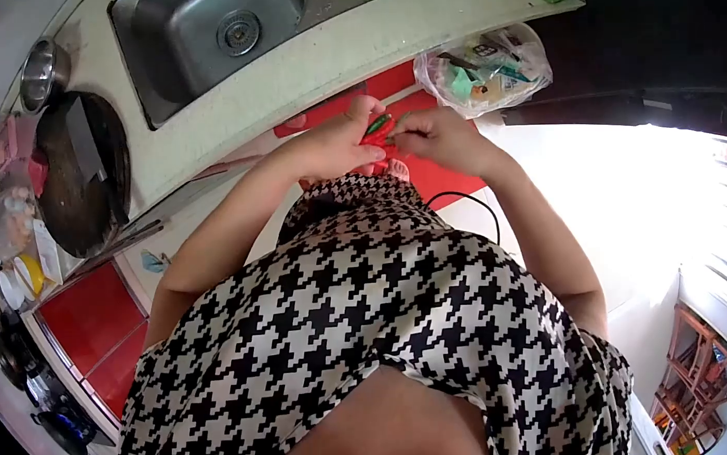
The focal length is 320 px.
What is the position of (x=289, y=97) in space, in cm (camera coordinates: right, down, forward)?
(-11.2, -20.2, 45.6)

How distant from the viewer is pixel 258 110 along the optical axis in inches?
18.14

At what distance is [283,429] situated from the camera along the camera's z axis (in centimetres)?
14.5

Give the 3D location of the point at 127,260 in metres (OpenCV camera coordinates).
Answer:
(-1.194, 0.161, 1.287)

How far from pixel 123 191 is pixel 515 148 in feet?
6.018

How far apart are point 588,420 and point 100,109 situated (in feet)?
2.564

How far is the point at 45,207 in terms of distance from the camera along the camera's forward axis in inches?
18.38

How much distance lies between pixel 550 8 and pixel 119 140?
0.815m

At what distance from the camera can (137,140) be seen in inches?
18.51

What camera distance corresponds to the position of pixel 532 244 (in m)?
0.306

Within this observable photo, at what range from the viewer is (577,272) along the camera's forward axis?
0.287 meters

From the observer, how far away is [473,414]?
0.480 feet

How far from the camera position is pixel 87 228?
467 millimetres

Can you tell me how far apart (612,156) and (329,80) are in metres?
1.934

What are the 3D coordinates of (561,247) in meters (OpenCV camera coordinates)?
(0.212, 0.019, 0.290)

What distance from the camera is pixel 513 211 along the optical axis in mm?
307
